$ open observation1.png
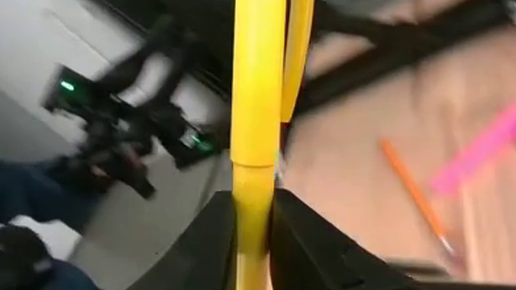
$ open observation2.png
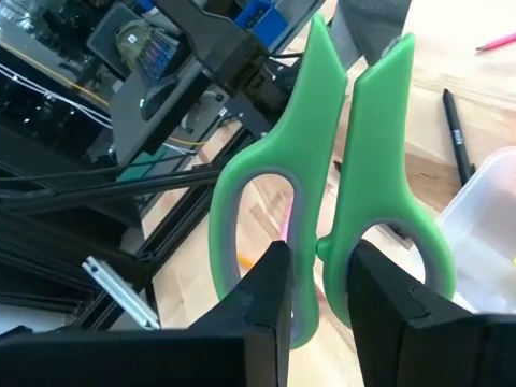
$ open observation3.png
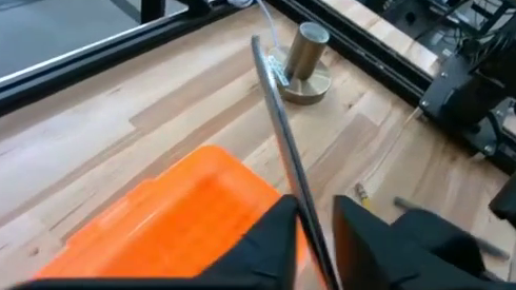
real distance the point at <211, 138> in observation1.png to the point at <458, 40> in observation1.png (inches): 17.3
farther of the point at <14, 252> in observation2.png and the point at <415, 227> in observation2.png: point at <14, 252> in observation2.png
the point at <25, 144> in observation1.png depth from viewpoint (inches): 136.3
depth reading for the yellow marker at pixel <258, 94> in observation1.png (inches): 3.7
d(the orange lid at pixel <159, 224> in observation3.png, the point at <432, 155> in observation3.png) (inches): 14.3
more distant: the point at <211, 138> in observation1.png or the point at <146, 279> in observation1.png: point at <211, 138> in observation1.png
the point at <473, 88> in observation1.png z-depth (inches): 18.2
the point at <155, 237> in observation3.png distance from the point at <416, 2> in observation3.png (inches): 94.9
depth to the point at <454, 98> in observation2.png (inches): 13.7
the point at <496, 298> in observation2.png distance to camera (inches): 9.3
